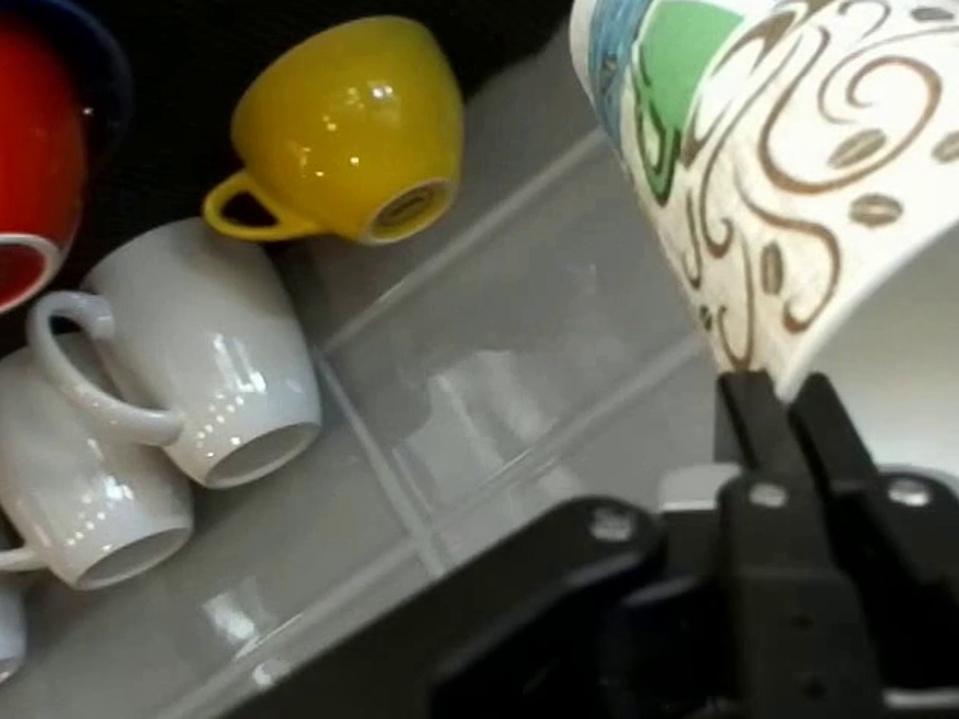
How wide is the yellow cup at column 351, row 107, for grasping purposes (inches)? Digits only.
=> 3.6
